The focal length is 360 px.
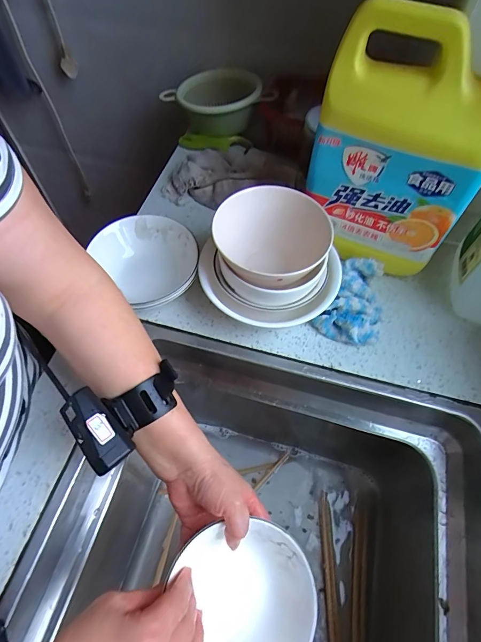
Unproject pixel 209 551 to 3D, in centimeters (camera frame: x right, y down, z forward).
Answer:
(-3.0, 22.2, 34.8)

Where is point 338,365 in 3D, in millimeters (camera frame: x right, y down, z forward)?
(117, 53, 434)

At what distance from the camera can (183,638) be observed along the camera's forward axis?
27.5 centimetres

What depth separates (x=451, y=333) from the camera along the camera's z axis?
0.455 meters

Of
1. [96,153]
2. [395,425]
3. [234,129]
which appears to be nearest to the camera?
[395,425]

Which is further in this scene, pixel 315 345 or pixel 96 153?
pixel 96 153

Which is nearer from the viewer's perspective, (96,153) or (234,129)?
(234,129)

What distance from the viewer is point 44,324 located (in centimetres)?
31.6

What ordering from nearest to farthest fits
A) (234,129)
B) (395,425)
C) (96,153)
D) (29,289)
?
(29,289)
(395,425)
(234,129)
(96,153)

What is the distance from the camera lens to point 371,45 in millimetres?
347

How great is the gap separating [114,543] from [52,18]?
35.13 inches

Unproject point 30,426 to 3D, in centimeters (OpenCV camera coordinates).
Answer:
(-22.6, 11.4, 39.0)

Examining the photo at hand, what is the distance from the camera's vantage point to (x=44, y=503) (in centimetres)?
35.6

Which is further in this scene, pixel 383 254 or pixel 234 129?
pixel 234 129

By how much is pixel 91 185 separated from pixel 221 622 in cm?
95.9

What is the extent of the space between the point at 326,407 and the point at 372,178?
0.895 feet

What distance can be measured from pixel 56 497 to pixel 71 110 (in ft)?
2.635

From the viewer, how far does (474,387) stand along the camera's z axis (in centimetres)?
41.9

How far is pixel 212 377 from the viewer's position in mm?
473

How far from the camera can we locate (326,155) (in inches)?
15.58

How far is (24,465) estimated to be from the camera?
0.371 m

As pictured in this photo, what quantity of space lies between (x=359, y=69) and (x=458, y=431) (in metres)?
0.388

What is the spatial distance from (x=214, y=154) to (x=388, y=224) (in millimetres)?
307
